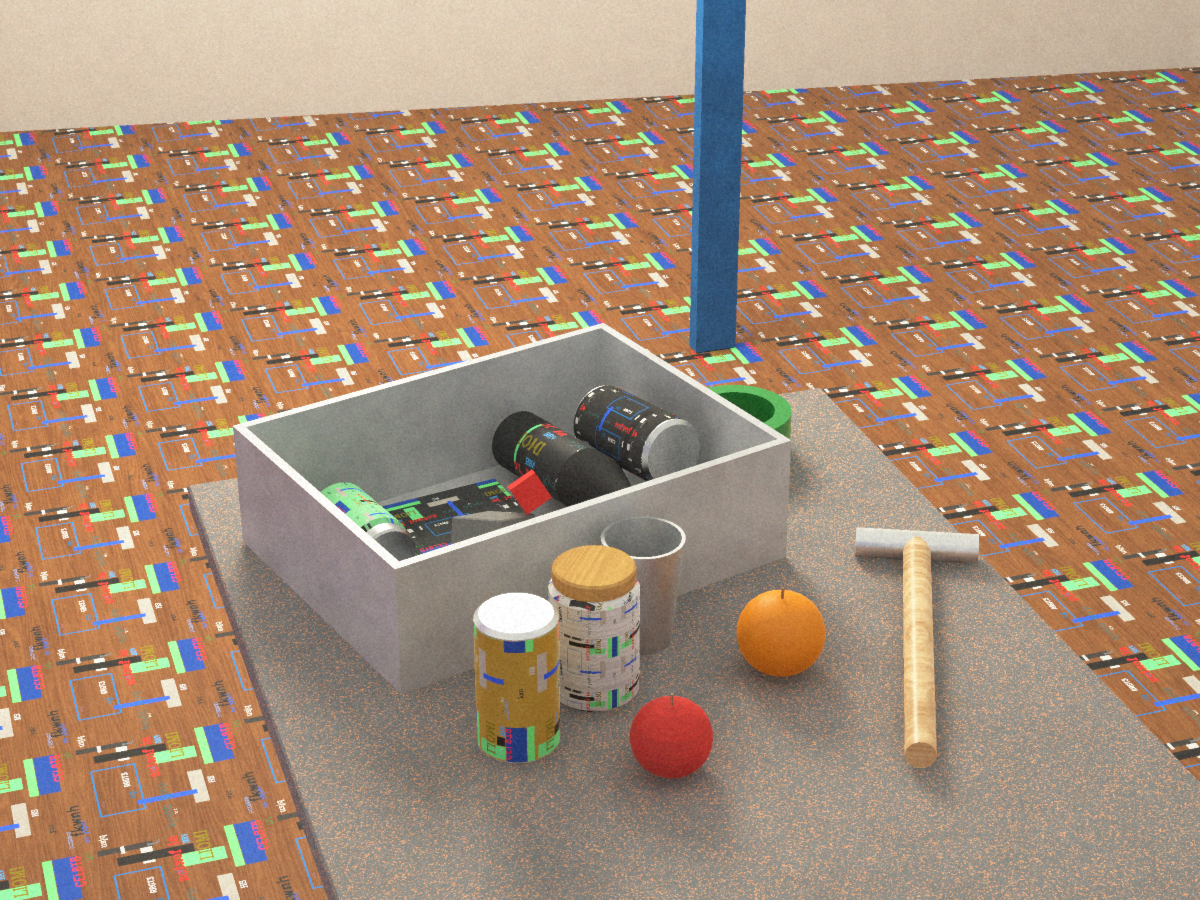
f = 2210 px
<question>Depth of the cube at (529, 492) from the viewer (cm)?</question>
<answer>about 197 centimetres</answer>
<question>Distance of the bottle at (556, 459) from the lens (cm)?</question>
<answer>about 205 centimetres</answer>
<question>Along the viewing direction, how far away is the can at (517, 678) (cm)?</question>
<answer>about 169 centimetres</answer>
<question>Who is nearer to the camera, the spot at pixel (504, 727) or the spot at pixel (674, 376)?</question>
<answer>the spot at pixel (504, 727)</answer>
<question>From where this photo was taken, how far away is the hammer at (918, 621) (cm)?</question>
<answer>about 187 centimetres</answer>
